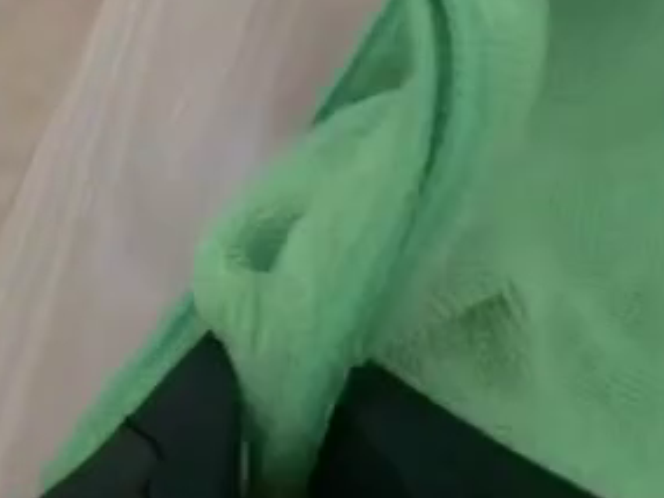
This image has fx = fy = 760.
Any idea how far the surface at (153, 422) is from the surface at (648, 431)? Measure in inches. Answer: 4.7 in
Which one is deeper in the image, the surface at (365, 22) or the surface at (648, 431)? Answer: The surface at (365, 22)
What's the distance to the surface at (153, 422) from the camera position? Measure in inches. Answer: 2.9 in
